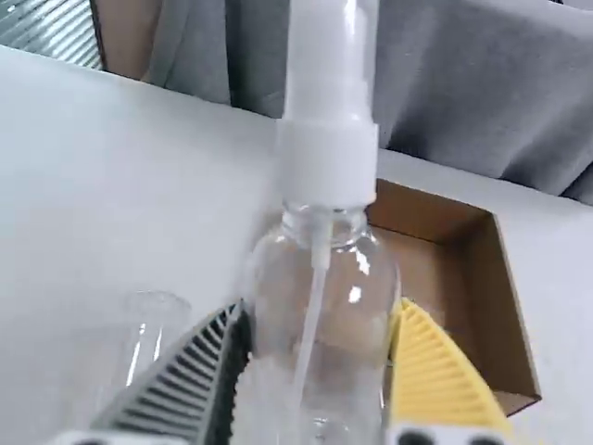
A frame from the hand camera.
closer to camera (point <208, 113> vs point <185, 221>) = Point <185, 221>
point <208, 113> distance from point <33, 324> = 0.244m
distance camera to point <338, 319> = 0.103m
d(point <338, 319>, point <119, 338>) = 0.205m
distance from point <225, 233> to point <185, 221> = 0.032m
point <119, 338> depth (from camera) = 0.261m
